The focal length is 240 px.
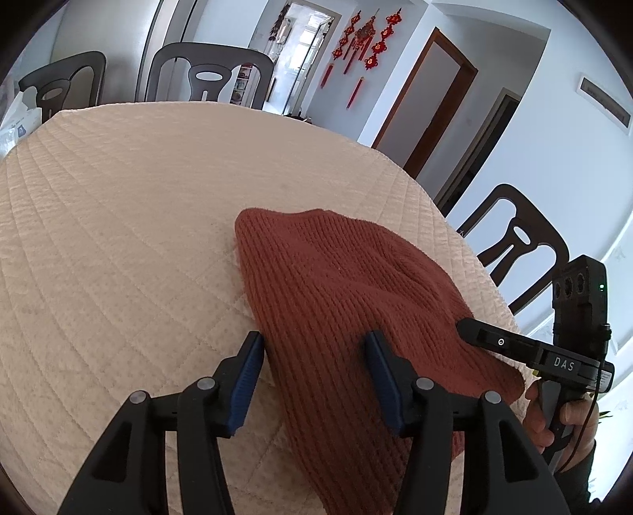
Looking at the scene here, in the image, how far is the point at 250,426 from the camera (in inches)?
4.01

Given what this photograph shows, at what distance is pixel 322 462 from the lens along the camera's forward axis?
0.084 m

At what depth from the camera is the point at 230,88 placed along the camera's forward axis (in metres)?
0.593

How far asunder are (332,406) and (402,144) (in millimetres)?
3295

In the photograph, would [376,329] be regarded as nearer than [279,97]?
Yes

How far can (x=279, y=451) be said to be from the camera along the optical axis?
0.320 ft

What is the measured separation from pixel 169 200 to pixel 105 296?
112mm

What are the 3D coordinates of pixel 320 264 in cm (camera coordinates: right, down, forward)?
(0.5, -0.5, 15.9)

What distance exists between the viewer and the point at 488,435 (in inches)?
1.82

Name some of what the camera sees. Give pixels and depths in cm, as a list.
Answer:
- beige quilted table cover (118, 237): 14.2 cm
- rust-brown ribbed knit garment (340, 292): 13.7 cm

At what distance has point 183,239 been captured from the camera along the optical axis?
166 mm

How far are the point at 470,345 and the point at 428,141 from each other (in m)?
3.316

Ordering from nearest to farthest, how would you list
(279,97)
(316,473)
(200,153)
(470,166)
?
(316,473) → (200,153) → (470,166) → (279,97)

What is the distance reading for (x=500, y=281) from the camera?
2.244 feet

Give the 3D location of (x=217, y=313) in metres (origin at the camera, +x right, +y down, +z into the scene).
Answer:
(-0.058, 0.025, 0.139)

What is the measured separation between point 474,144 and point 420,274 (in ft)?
10.149

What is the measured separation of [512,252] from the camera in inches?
25.31

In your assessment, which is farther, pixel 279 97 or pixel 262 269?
pixel 279 97
